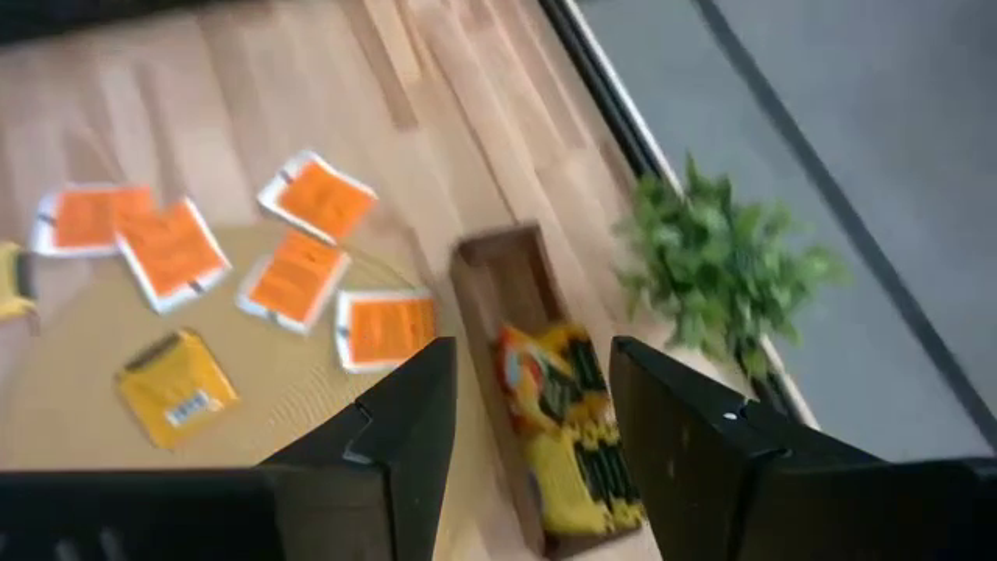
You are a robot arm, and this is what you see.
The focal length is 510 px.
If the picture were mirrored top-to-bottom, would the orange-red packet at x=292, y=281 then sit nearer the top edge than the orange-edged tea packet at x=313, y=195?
yes
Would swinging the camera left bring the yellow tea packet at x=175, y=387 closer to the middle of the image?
yes
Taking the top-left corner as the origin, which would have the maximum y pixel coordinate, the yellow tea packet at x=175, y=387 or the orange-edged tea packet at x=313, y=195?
the yellow tea packet
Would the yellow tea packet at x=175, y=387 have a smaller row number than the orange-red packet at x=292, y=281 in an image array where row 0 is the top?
no
